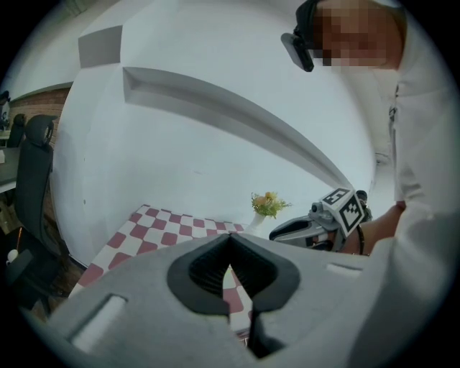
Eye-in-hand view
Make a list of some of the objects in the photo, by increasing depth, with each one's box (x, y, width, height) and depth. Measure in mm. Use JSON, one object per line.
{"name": "yellow flower bouquet", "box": [252, 192, 40, 26], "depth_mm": 488}
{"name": "white flower vase", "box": [244, 213, 22, 23], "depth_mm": 515}

